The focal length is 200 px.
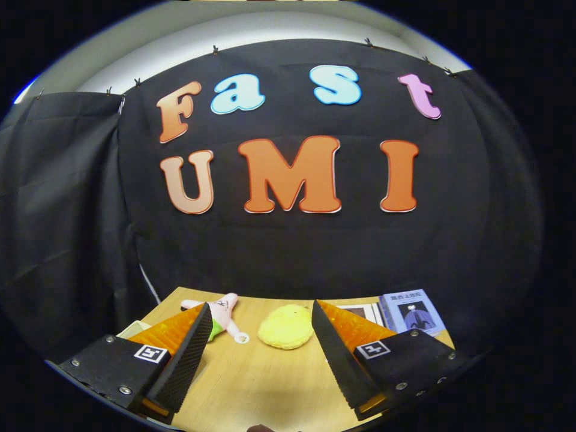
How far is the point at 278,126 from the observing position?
0.656 m

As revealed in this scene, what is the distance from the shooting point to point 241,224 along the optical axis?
2.539 ft

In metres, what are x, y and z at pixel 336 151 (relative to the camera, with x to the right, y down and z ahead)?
(0.177, -0.258, 0.644)

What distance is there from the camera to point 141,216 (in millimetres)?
864

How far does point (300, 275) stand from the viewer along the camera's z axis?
2.571 feet

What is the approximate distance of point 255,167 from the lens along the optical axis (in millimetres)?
704

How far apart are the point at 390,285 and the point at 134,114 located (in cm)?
162.9

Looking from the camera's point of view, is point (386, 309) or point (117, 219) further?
point (117, 219)

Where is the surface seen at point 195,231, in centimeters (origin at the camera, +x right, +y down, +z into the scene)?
(-42.3, 8.2, 82.8)

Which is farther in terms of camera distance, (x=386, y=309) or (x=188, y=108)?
(x=188, y=108)

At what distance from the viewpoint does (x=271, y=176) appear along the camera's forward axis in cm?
70.2

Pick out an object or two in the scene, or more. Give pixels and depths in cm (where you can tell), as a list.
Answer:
- wooden table (255, 384)
- blue book (411, 312): 44.3 cm
- pink star-shaped plush toy (225, 314): 54.4 cm
- round yellow plush toy (285, 327): 44.6 cm

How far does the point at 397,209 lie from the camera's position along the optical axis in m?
0.655

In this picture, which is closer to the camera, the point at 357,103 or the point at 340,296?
the point at 357,103

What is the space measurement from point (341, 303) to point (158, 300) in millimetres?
1117

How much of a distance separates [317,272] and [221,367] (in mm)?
545

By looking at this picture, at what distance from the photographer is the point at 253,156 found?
2.272 ft

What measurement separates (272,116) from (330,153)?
0.873ft
